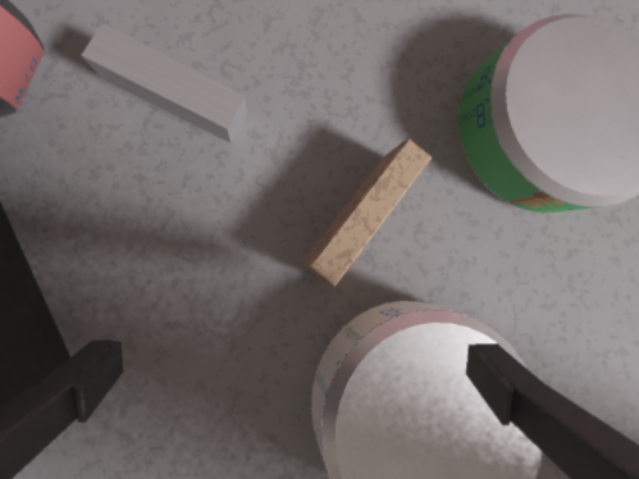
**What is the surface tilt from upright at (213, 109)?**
90 degrees

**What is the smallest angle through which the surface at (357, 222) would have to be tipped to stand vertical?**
90 degrees

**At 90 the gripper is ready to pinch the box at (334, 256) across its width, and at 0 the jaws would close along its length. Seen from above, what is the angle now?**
52 degrees

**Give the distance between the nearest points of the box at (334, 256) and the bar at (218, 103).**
59 millimetres

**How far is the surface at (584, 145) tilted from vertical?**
90 degrees

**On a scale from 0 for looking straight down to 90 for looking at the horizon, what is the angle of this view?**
9 degrees

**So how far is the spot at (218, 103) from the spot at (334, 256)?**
78 millimetres

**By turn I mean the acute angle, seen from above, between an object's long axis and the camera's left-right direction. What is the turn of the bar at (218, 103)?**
26 degrees

